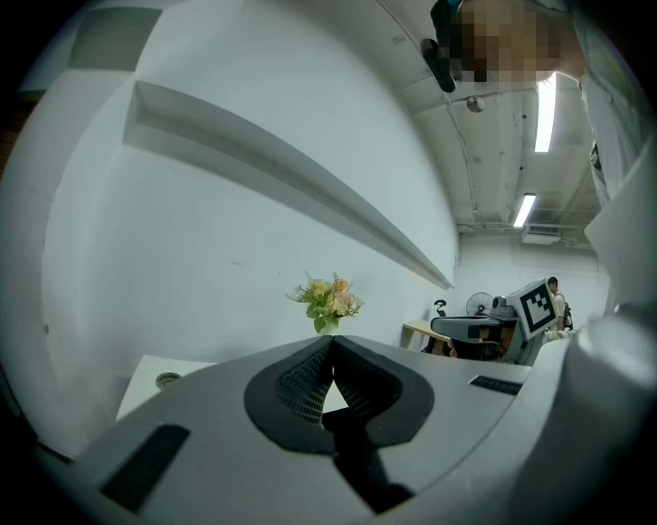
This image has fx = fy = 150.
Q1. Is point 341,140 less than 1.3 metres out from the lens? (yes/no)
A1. Yes

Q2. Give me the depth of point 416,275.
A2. 1.669 metres

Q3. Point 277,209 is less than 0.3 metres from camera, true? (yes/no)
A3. No

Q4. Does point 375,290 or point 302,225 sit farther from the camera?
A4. Point 375,290

